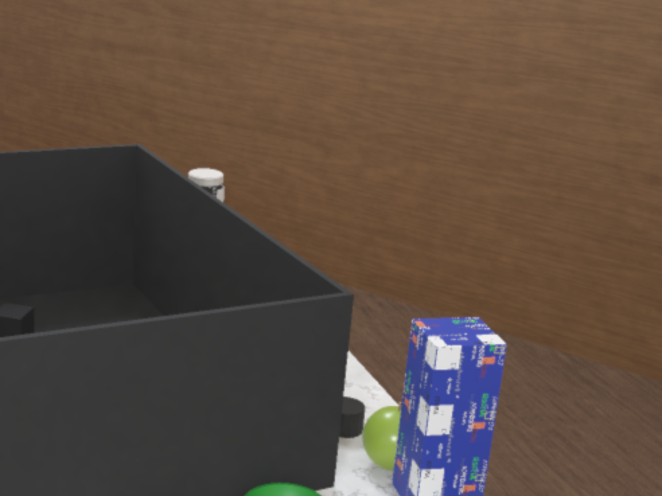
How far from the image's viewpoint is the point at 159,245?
1.496 meters

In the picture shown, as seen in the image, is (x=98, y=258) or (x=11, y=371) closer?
(x=11, y=371)

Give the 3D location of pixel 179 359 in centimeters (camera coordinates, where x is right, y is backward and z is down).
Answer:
(-14.0, -98.8, 10.4)

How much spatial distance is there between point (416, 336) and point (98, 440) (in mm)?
330

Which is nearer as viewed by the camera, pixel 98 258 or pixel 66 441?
pixel 66 441

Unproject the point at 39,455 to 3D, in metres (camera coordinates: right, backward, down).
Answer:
(-0.261, -0.947, 0.186)

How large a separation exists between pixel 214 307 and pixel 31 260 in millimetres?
332

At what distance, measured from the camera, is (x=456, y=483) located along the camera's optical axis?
1098 millimetres

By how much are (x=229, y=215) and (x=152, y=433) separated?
35.8 centimetres

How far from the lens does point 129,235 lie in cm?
158.0

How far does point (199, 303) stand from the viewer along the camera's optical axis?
1389mm

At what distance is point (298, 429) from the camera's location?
3.572ft

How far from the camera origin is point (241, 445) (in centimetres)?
105.9

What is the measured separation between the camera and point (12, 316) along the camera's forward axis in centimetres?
135.6

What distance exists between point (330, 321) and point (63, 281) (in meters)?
0.624

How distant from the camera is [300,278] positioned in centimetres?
114.4
